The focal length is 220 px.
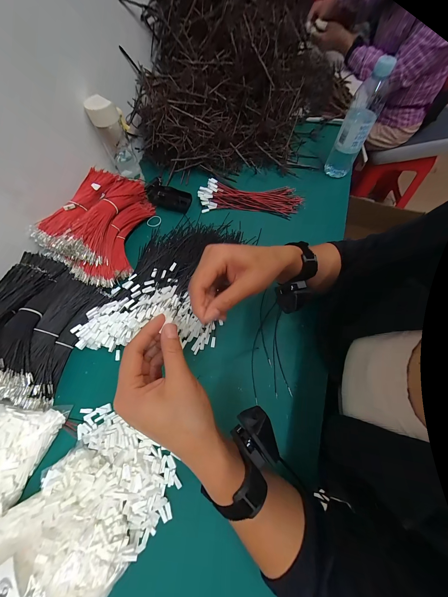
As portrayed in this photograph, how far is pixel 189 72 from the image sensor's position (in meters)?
0.521

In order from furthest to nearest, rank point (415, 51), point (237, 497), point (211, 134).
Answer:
point (415, 51) > point (211, 134) > point (237, 497)

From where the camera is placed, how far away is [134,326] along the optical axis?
39.5 centimetres

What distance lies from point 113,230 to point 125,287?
13.0 cm

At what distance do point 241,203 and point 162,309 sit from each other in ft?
1.150

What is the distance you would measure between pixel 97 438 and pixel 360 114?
2.758 feet

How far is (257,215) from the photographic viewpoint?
56.2 centimetres

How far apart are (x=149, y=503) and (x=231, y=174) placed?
0.731m

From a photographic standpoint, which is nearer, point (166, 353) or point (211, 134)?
point (166, 353)

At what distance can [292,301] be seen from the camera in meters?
0.309

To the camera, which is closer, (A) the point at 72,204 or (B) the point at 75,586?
(B) the point at 75,586

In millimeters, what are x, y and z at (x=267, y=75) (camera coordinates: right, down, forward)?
(107, -543, 538)

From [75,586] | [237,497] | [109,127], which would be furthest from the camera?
[109,127]

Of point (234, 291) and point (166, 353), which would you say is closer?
point (166, 353)

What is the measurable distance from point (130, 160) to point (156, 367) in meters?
0.579

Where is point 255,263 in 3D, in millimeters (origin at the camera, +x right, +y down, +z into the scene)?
(33, -36, 231)

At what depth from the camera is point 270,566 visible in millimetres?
221

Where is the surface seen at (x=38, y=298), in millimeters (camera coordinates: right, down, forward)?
(-343, 0, 408)

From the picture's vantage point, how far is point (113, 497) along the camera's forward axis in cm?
30.7

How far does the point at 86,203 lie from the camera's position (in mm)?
469

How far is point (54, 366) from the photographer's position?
1.287 feet

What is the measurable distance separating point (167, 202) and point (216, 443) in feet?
1.816

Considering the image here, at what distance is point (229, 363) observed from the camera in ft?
1.333
